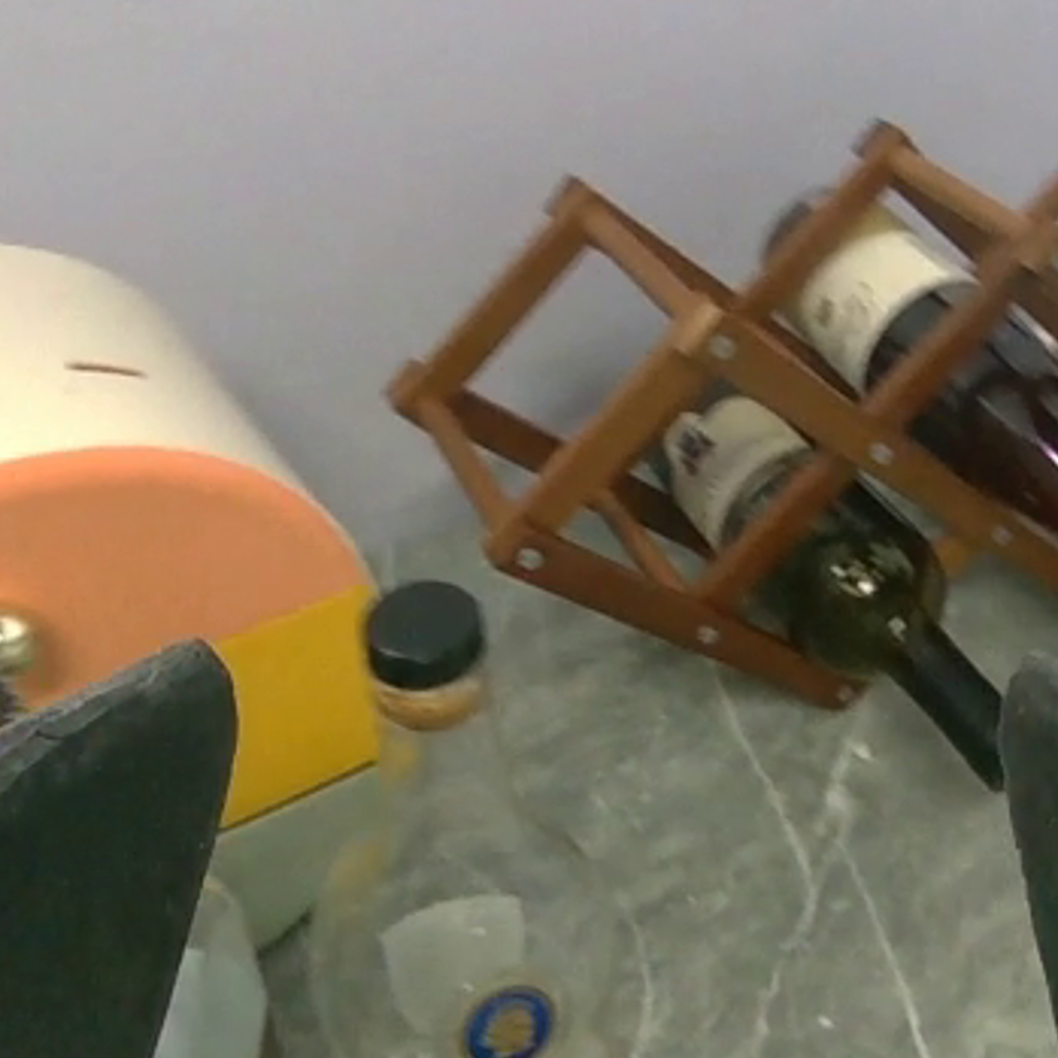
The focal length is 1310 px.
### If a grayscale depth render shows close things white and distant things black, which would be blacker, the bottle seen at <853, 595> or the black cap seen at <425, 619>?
the bottle

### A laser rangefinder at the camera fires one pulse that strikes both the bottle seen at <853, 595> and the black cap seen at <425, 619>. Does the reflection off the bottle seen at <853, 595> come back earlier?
no

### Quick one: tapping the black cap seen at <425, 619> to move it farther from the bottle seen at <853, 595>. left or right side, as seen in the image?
right

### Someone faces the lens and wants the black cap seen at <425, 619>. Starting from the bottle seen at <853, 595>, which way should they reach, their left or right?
right

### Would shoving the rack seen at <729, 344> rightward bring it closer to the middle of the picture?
no

